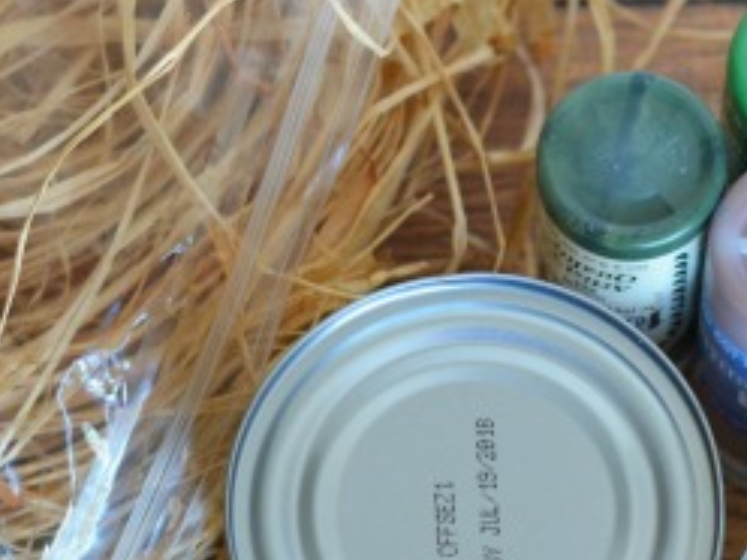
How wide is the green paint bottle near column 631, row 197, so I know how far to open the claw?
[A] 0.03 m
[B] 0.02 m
A
